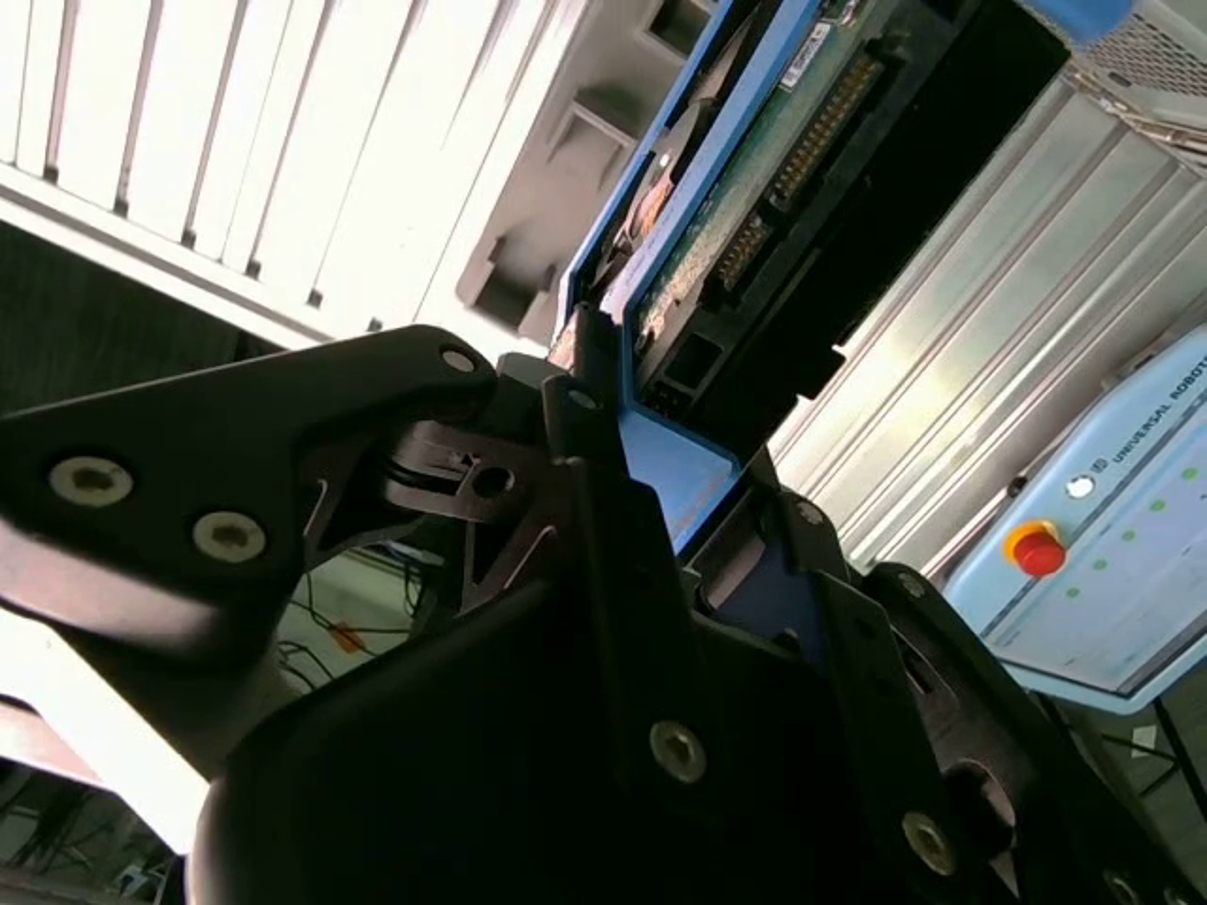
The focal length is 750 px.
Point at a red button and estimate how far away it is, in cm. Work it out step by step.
Location: (1034, 549)
Endpoints: (1020, 568), (1053, 524)
Apparent size = √((1053 - 1020)² + (568 - 524)²) = 55 px
Actual size ≈ 3.7 cm
Distance = focal length × actual size / apparent size = 750 × 3.7 / 55 = 50.5 cm
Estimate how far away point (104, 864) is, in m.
2.10
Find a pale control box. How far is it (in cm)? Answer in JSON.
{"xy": [1121, 564], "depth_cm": 51.6}
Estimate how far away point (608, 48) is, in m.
0.38
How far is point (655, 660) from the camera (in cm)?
7.5
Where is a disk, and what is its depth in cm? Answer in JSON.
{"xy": [830, 180], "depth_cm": 11.4}
